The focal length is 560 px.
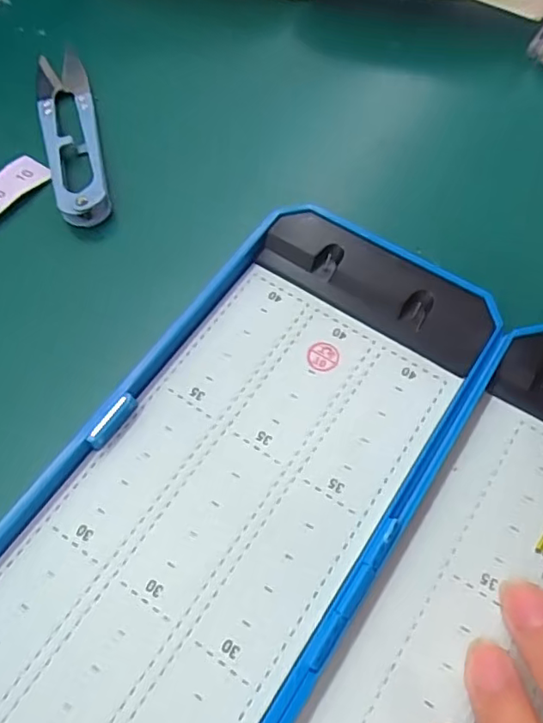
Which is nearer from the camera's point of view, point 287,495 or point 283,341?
point 287,495

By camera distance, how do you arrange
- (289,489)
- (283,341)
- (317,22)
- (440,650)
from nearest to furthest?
(440,650) < (289,489) < (283,341) < (317,22)

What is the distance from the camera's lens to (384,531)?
0.490 feet

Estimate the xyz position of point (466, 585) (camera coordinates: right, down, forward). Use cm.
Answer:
(5.2, 6.0, 15.0)

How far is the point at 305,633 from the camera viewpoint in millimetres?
146

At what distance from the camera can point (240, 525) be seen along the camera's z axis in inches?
6.27

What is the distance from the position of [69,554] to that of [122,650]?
30 millimetres

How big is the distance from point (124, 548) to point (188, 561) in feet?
0.061

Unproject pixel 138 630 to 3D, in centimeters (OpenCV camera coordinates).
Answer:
(-3.5, 7.0, 14.7)

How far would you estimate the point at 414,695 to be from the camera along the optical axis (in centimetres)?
13.9

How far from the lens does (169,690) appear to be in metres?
0.141

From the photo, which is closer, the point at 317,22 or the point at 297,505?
the point at 297,505

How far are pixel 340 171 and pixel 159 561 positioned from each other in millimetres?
246

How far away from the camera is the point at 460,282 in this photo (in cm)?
18.5

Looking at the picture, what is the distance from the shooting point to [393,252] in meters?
0.192

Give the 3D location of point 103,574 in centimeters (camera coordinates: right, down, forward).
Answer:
(-4.6, 5.8, 15.4)

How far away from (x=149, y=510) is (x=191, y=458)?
0.062 feet

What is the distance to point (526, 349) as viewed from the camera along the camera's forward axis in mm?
175

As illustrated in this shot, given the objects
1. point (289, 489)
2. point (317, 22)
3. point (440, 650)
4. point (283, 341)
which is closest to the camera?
point (440, 650)

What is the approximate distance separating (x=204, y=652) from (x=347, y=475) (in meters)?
0.061

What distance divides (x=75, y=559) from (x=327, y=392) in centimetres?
8.7

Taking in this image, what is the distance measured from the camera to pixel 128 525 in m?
0.160

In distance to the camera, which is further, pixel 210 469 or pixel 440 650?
pixel 210 469
